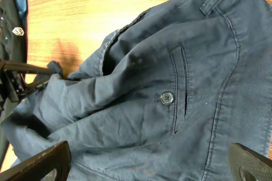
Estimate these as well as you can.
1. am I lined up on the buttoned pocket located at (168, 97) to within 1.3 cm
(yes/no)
no
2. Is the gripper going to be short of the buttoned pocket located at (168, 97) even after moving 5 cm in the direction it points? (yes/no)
yes
